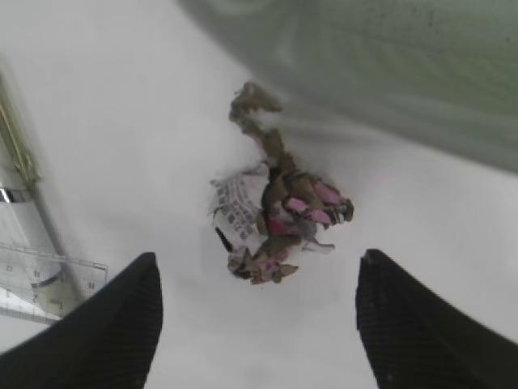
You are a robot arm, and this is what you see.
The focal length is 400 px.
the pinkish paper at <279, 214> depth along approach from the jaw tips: 1.4 cm
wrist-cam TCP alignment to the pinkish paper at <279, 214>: right by 0.8 cm, then up by 0.8 cm
